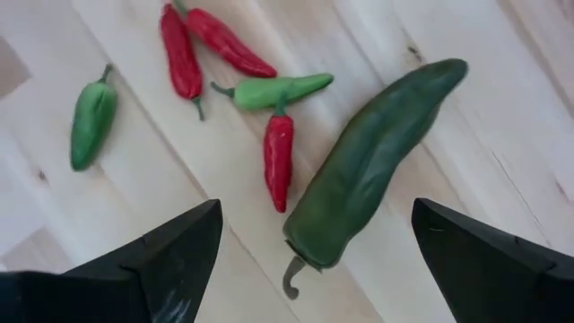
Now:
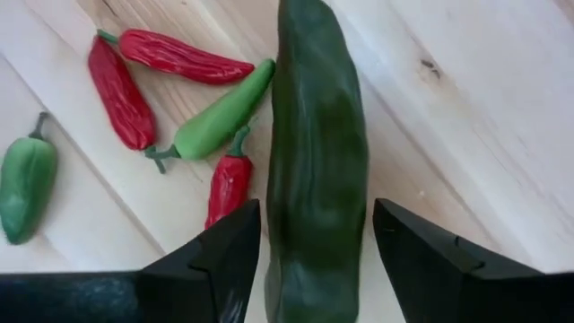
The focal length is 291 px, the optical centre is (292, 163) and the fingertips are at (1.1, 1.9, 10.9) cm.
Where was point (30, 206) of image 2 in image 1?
[95, 139]
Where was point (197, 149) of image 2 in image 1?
[252, 101]
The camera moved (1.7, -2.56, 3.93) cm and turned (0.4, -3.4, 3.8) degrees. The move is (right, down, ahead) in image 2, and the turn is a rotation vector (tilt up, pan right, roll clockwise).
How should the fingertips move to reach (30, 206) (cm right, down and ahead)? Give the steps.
Match in image 1: (95, 139)
Lens distortion: small
Without the rotation = (95, 139) rotated by (-0.4, 3.4, -3.8) degrees = (118, 154)
Disparity in x = 118 - 30 = 88 px
Pixels from centre = 118 - 292 = -174 px
Depth = (focal length * move right - pixels from centre * move ahead) / disparity = (291 * 1.7 - (-174) * 3.93) / 88 = (494.7 - (-683.82)) / 88 = 1178.52 / 88 = 13.4 cm
Right of the camera = (x - centre x) * depth / focal length = (30 - 292) * 13.4 / 291 = -12.1 cm
Down from the camera = (y - centre y) * depth / focal length = (206 - 163) * 13.4 / 291 = 2.0 cm
From the fingertips = (right, down, depth) - fingertips = (-12.1, 2.0, 13.4) - (1.1, 1.9, 10.9) = (-13.2, 0.1, 2.5) cm
Would closing now pinch that exact spot? no
